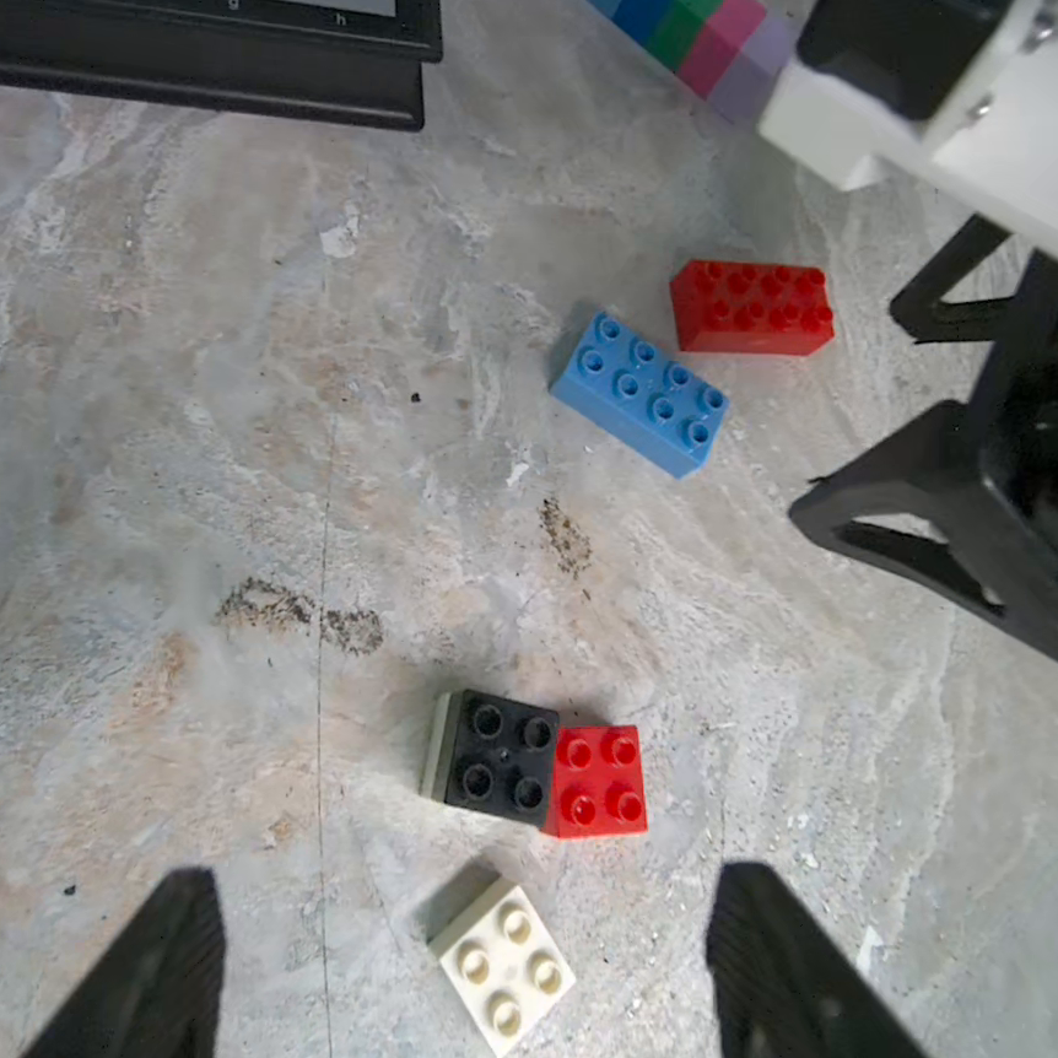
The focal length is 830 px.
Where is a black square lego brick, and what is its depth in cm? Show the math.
Position in the image: (490, 739)
Edge pixels: (431, 740), (552, 770)
Apparent size = sqrt((552 - 431)^2 + (770 - 740)^2) = 125 px
Physical size ≈ 3.8 cm
Depth = focal length * physical size / apparent size = 830 * 3.8 / 125 = 25.2 cm
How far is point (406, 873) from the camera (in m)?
0.268
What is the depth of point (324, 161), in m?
0.344
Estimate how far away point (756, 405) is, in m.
0.356
